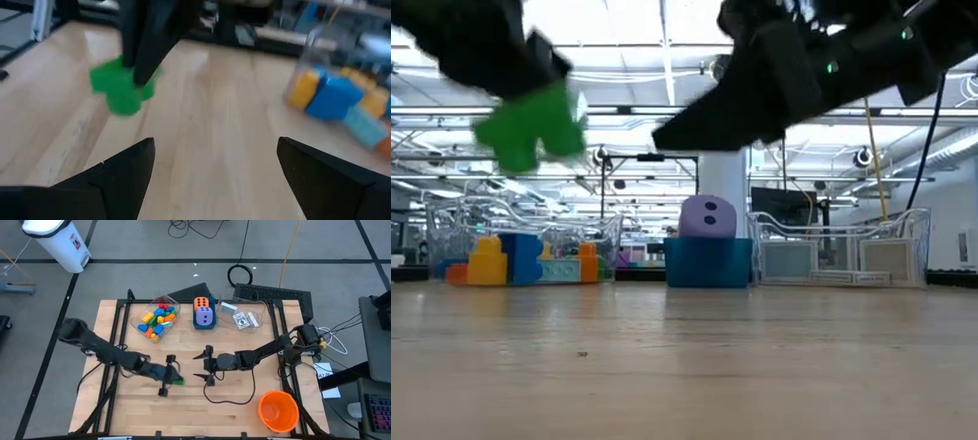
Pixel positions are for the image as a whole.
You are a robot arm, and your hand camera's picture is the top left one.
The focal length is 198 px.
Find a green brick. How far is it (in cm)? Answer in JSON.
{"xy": [122, 90], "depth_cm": 14.1}
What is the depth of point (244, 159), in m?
0.249
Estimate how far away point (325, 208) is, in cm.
7.1
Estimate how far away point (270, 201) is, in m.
0.213
